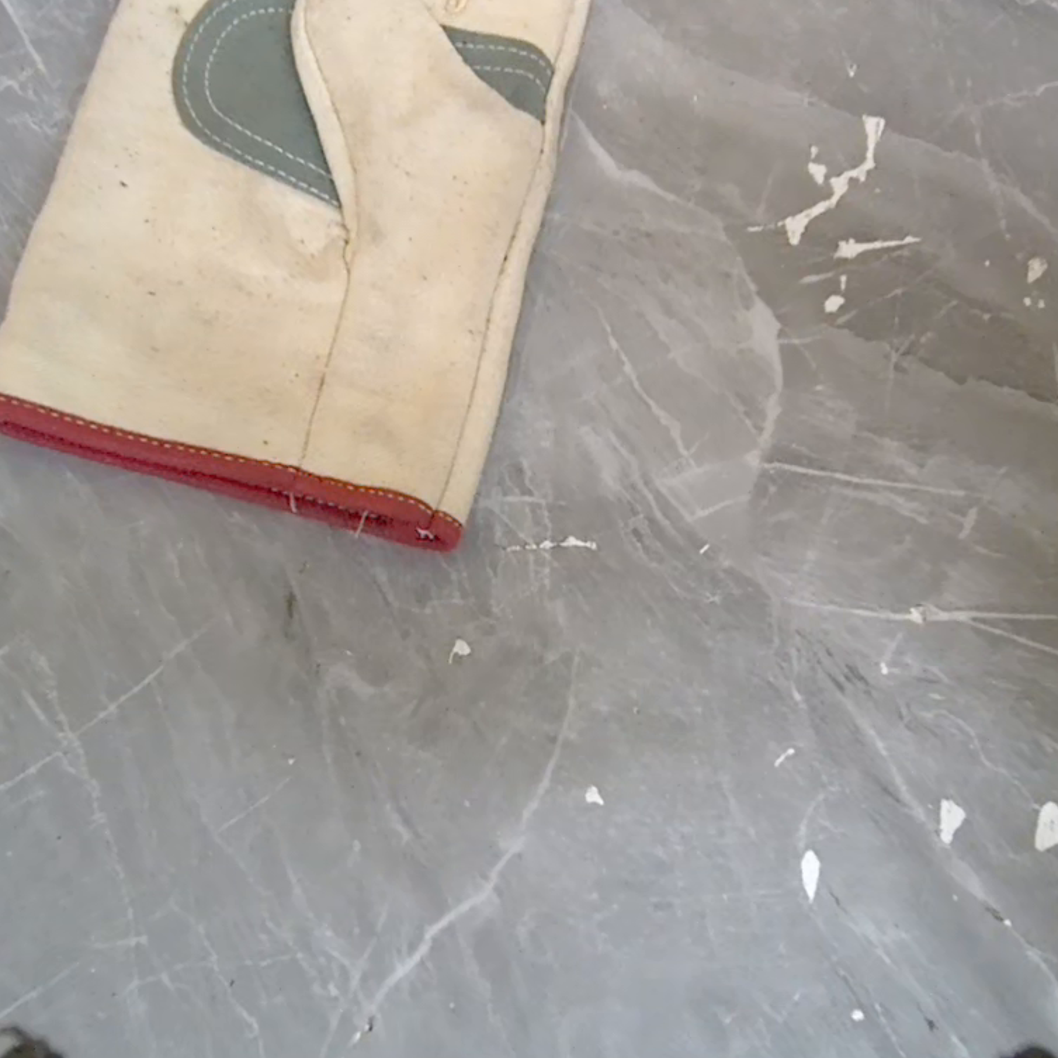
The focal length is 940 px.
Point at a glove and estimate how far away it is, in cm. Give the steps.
Location: (257, 332)
Opposite edges: (98, 60), (548, 186)
Size in the image = √((548 - 98)² + (186 - 60)²) = 467 px
True size ≈ 13.2 cm
Distance from the camera = focal length · true size / size in the image = 940 · 13.2 / 467 = 26.6 cm
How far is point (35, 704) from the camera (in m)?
0.230
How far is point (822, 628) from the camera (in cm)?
26.6
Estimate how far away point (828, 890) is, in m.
0.246
